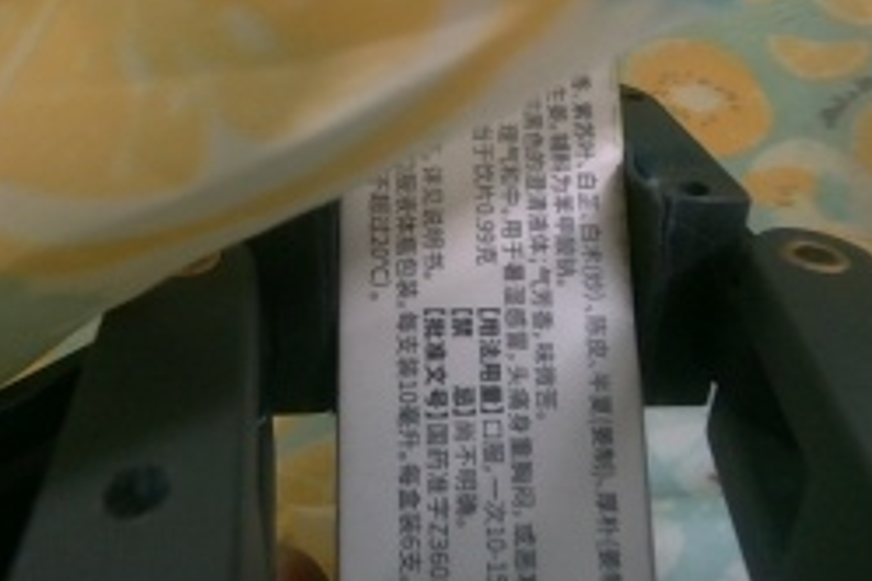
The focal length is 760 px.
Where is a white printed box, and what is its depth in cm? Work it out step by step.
Pixel: (485, 351)
Edge pixels: (340, 348), (630, 339)
Size in the image = √((630 - 340)² + (348 - 339)²) = 290 px
Real size ≈ 3.3 cm
Depth = focal length · real size / size in the image = 760 · 3.3 / 290 = 8.6 cm
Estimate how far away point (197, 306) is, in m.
0.072
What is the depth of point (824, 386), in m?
0.062
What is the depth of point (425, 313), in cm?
8.8
